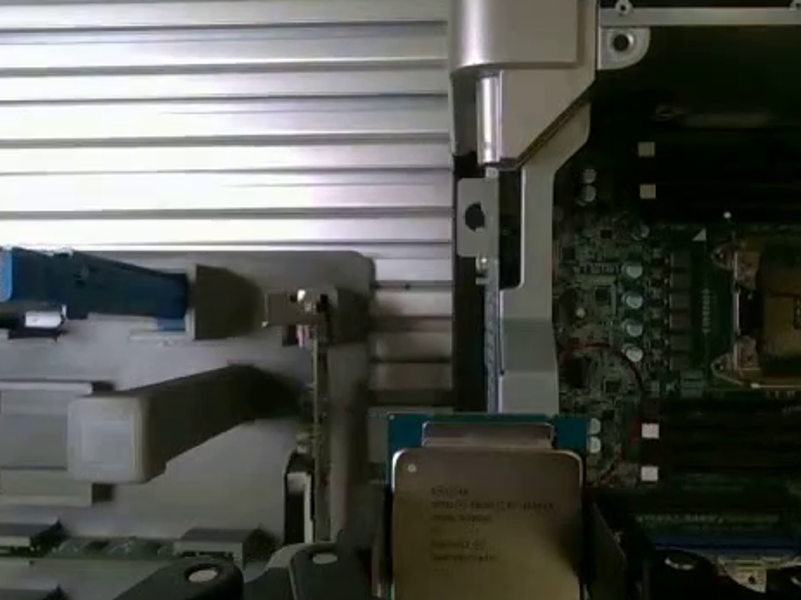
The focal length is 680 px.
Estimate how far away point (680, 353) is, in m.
0.337
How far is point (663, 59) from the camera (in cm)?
23.5
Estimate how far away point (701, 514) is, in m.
0.340
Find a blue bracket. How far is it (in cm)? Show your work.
Location: (82, 282)
Edge pixels: (91, 311), (96, 256)
Span in pixels = sqrt((96 - 91)**2 + (311 - 256)**2) = 55 px
Actual span ~ 2.0 cm
Depth = focal length * actual span / span in pixels = 680 * 2.0 / 55 = 24.7 cm
